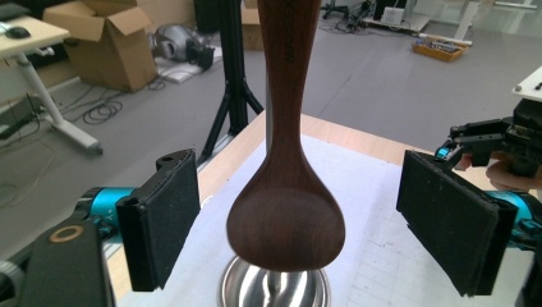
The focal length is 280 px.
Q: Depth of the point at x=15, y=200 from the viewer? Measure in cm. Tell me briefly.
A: Around 129 cm.
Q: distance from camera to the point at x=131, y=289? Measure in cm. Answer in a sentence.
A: That's 37 cm.
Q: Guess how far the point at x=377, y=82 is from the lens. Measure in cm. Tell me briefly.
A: Approximately 216 cm.
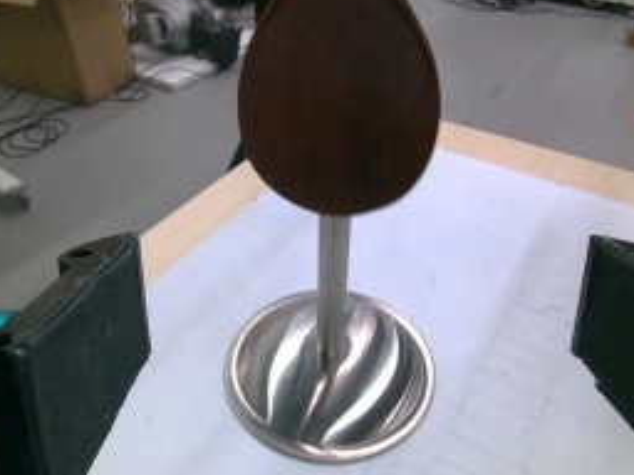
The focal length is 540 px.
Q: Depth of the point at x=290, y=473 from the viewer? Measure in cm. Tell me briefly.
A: Around 33 cm.
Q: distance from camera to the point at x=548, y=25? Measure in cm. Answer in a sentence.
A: That's 282 cm.
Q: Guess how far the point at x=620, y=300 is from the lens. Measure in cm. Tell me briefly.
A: Approximately 9 cm.
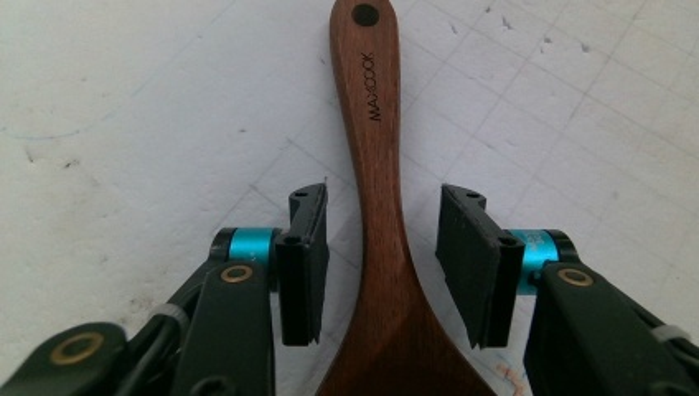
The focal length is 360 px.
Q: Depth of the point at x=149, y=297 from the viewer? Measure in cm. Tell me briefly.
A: Around 11 cm.
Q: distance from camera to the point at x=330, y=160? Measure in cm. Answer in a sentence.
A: That's 12 cm.
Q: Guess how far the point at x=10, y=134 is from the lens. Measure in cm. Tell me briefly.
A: Approximately 12 cm.
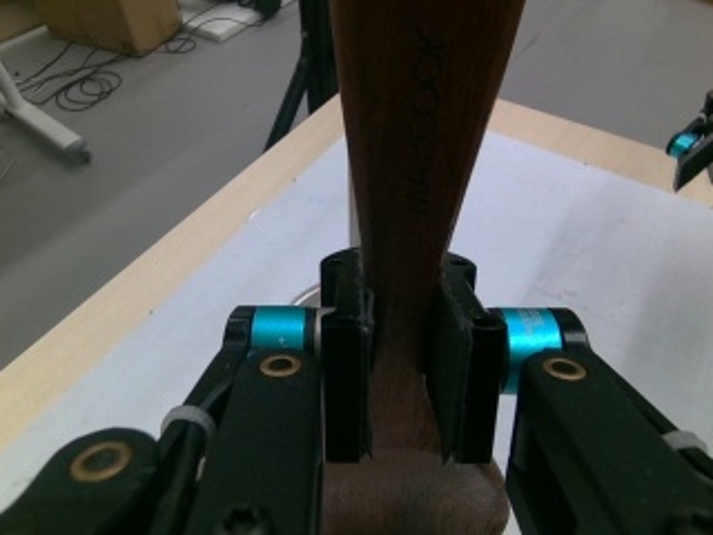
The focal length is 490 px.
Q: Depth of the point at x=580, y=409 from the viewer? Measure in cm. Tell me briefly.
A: Around 6 cm.
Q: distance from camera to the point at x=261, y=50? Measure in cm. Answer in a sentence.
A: That's 199 cm.
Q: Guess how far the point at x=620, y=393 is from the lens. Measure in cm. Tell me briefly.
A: Approximately 6 cm.
